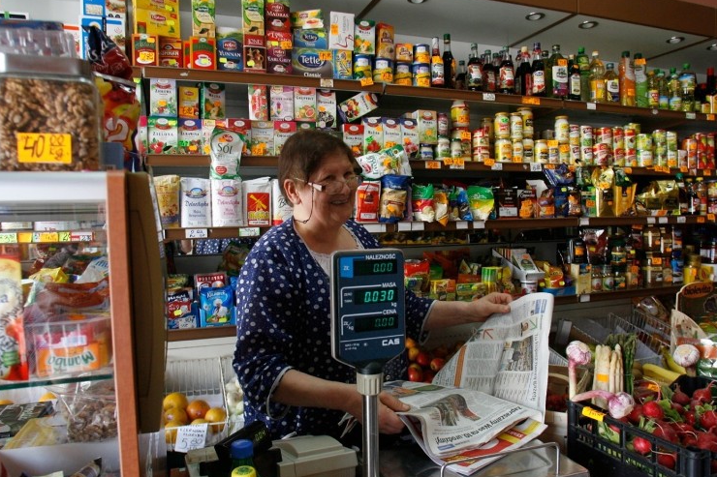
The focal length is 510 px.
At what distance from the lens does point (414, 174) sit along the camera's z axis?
337 centimetres

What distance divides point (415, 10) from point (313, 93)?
0.81 metres

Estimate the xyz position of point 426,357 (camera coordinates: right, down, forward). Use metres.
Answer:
(0.37, 0.65, 2.77)

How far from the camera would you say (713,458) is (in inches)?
51.6

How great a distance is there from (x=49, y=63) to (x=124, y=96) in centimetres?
35

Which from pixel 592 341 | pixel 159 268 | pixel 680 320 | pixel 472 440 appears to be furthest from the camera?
pixel 592 341

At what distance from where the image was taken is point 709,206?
3.86m

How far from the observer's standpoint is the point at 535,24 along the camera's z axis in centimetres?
323

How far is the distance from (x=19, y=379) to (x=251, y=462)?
0.40m

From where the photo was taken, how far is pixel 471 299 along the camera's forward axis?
308cm

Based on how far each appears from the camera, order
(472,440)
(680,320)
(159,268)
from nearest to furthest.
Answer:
(159,268) → (472,440) → (680,320)

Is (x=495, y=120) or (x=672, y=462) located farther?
(x=495, y=120)

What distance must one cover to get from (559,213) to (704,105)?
66.5 inches

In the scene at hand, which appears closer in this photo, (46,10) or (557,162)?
(46,10)

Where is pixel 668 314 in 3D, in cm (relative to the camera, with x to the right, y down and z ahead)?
(201, 50, 330)

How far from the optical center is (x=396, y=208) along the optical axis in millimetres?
2786

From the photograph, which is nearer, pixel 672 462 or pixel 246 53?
pixel 672 462

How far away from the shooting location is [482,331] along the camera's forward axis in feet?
5.65

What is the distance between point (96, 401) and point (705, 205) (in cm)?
426

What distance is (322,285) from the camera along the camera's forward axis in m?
1.58

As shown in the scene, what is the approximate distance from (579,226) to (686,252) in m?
1.00

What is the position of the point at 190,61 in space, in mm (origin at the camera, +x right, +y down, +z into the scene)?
(-841, -888, 2510)

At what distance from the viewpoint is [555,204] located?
3.27m
